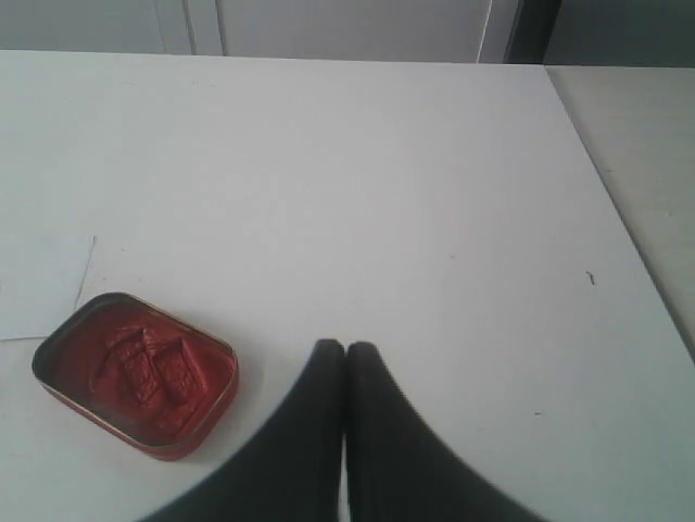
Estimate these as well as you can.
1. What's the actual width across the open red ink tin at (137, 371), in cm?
8.6 cm
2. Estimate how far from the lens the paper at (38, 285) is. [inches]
17.3 in
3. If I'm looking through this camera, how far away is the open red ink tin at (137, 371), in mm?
374 mm
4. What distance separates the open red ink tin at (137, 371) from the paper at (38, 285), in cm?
13.6 cm
